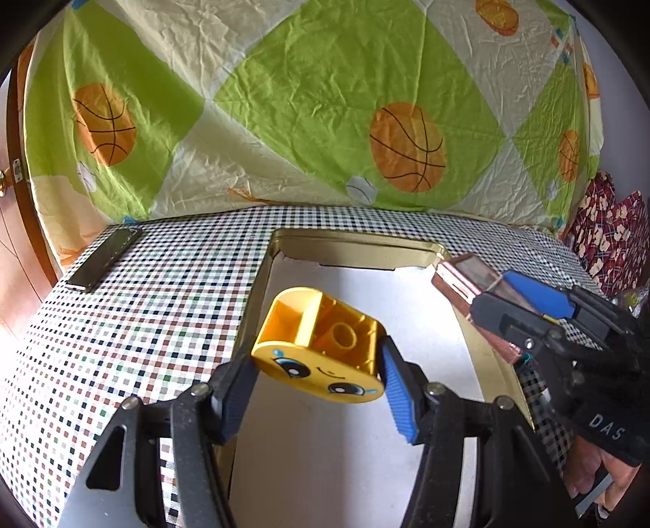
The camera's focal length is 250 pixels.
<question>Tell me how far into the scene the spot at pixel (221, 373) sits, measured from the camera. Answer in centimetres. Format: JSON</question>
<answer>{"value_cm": 8.6}</answer>
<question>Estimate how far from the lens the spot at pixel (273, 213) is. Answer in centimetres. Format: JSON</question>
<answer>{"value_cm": 40.5}</answer>
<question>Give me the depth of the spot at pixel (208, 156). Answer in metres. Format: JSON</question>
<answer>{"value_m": 0.332}</answer>
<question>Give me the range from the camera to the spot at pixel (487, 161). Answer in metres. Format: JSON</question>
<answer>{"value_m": 0.369}</answer>
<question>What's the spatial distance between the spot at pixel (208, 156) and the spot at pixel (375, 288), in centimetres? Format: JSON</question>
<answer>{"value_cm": 32.0}</answer>
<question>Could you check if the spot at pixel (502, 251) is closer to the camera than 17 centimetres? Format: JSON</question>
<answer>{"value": false}</answer>
